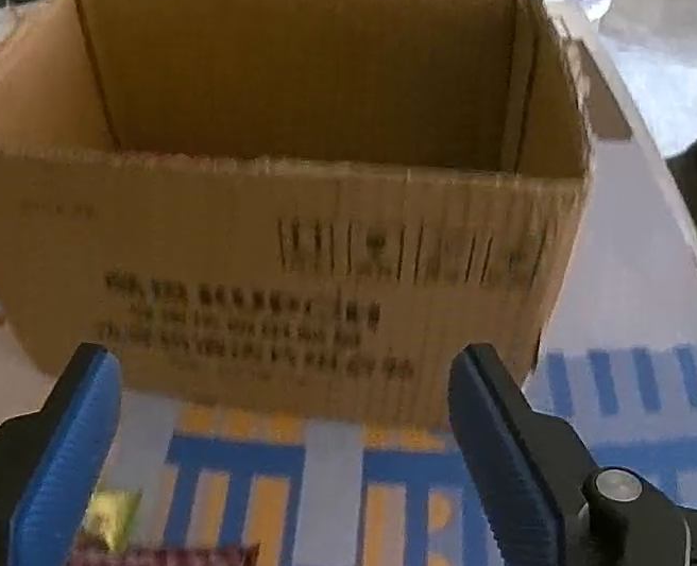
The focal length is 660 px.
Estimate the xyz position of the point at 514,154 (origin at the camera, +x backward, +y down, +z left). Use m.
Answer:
(-0.306, -0.060, -0.081)

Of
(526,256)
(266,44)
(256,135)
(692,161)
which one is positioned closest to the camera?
(526,256)

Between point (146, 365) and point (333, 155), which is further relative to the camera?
point (333, 155)

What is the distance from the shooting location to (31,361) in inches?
12.28

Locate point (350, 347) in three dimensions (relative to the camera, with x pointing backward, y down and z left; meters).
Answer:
(-0.244, 0.024, -0.001)

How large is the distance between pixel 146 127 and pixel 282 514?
0.729 ft

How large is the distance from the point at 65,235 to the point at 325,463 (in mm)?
146

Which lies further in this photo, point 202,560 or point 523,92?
point 523,92

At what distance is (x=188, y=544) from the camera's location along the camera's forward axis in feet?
0.832

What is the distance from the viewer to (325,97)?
0.323 metres

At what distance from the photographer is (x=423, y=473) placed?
0.277 metres

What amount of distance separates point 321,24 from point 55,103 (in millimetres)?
136

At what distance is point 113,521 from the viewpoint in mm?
247

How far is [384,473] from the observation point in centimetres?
27.8

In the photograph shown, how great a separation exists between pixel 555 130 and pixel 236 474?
192 millimetres

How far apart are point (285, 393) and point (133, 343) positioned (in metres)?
0.068

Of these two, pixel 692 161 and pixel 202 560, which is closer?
pixel 202 560

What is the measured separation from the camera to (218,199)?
19.2cm

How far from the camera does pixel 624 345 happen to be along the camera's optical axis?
0.317 metres

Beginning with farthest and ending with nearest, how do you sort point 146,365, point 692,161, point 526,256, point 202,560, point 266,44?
point 692,161, point 266,44, point 146,365, point 202,560, point 526,256

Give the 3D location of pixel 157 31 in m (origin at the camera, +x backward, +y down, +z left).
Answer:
(-0.303, -0.126, 0.096)

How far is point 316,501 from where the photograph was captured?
26.9cm

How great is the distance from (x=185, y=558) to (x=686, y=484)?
219 millimetres
